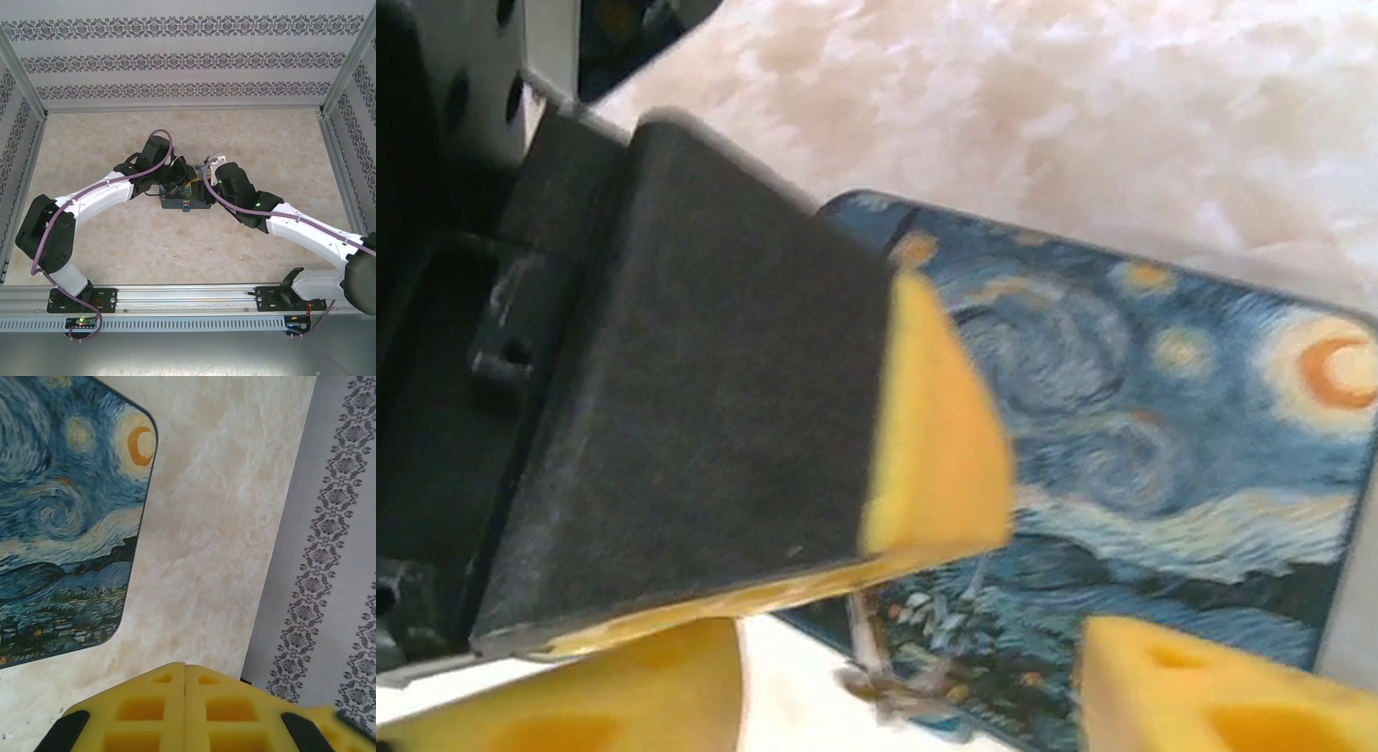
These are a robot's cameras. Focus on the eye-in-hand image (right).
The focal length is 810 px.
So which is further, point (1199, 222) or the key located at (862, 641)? Point (1199, 222), it's more distant.
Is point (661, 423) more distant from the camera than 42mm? yes
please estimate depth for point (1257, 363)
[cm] Point (1257, 363) sits about 20cm away.
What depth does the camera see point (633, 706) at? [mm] 72mm from the camera.
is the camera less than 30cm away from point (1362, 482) yes
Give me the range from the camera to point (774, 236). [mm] It's roughly 92mm from the lens.
